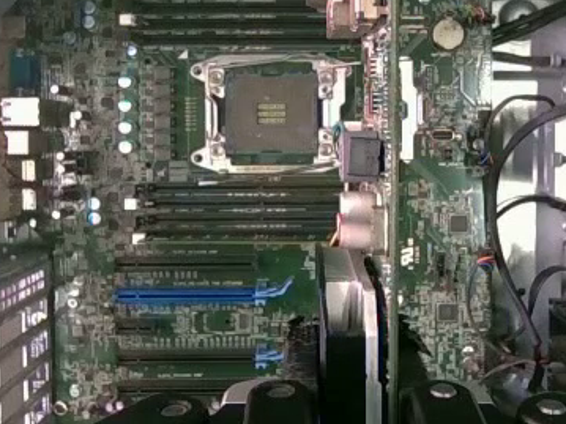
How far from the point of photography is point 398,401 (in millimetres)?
118

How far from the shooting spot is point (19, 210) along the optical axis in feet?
1.302

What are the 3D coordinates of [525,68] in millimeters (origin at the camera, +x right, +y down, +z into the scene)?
(162, -96, 398)

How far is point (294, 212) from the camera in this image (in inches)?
15.83

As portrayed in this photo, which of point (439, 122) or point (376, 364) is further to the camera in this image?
point (439, 122)

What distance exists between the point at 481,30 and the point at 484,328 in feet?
0.639

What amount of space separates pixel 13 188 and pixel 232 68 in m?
0.154

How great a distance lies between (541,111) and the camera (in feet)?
1.310

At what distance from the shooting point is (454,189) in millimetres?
398

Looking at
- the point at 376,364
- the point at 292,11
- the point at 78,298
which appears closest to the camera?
the point at 376,364

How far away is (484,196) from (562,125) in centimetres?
9.3

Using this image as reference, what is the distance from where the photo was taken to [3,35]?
374mm

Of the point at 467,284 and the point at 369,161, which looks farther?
the point at 467,284

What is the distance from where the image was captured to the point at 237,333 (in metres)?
0.414

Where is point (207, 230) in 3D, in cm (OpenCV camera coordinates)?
(-4.8, 1.2, 40.6)

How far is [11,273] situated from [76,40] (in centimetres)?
15.0

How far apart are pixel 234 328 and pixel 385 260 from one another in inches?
11.62

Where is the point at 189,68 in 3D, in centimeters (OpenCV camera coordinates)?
(-5.9, -9.2, 39.6)

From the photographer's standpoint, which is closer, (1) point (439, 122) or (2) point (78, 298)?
(1) point (439, 122)

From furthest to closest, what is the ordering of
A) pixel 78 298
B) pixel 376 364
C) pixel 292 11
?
pixel 78 298, pixel 292 11, pixel 376 364

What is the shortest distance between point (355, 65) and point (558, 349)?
0.210 m

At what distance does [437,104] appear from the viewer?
0.390m

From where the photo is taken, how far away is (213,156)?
1.305 ft
